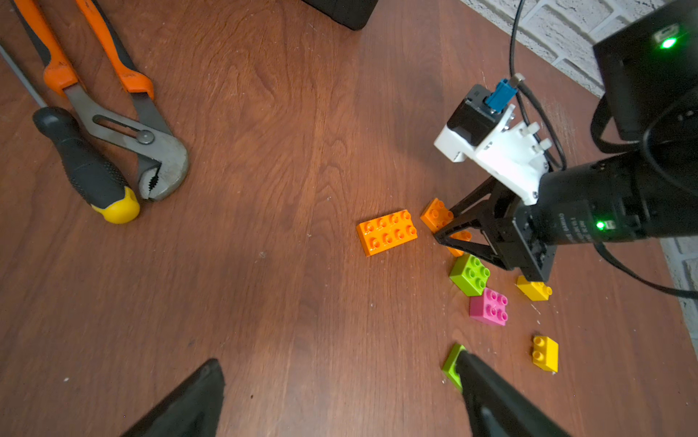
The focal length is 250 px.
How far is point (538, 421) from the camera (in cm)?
6.2
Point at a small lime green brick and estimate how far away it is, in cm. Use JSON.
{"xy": [469, 275], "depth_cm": 26.9}
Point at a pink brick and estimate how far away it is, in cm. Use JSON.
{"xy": [488, 305], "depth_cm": 27.5}
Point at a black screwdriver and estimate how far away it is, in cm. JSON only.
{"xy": [98, 181], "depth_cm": 16.4}
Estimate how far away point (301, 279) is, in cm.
22.1
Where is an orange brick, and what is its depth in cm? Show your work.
Position in the image: (389, 231)
Edges: (381, 217), (392, 247)
Apparent size = √((392 − 381)² + (247 − 217)²) = 32 px
Physical size ≈ 3.2 cm
Depth = focal length × physical size ÷ apparent size = 250 × 3.2 ÷ 32 = 25.0 cm
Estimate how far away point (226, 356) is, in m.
0.186
